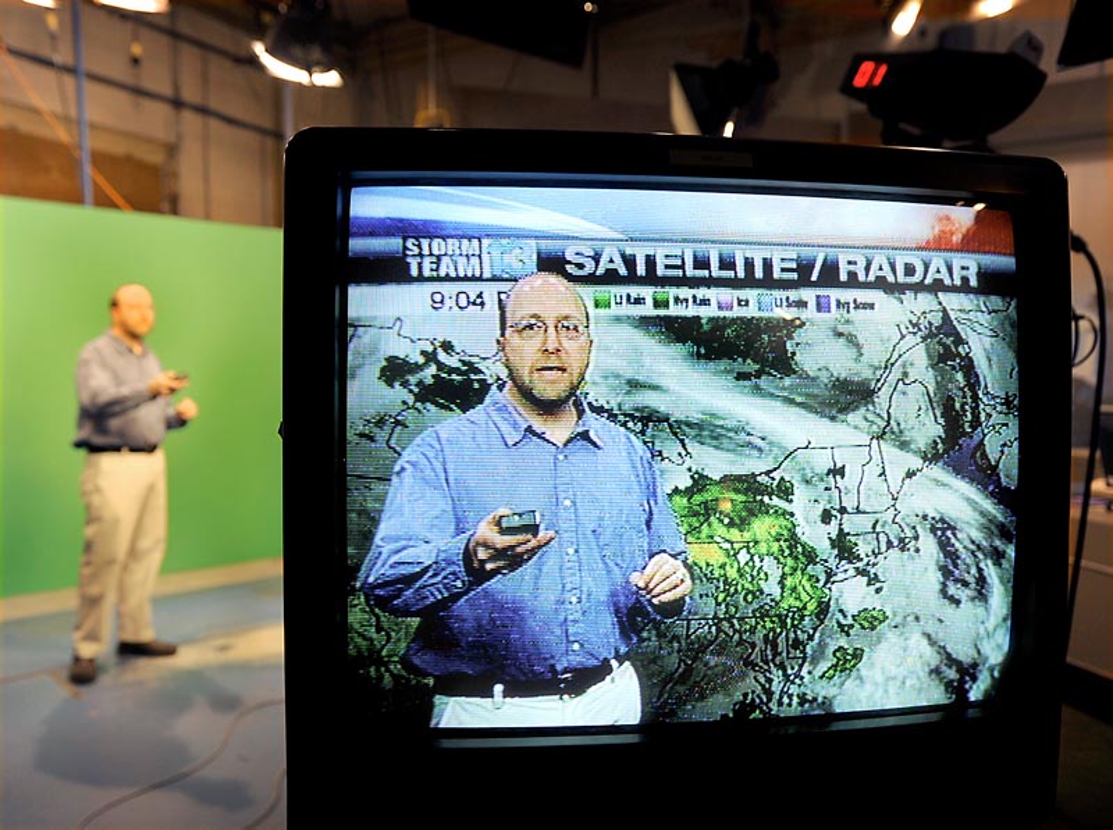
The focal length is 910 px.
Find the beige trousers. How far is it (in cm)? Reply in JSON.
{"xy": [118, 547], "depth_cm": 408.0}
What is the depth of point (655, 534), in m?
1.15
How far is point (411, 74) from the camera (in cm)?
506.9
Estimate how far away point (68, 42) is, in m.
4.79
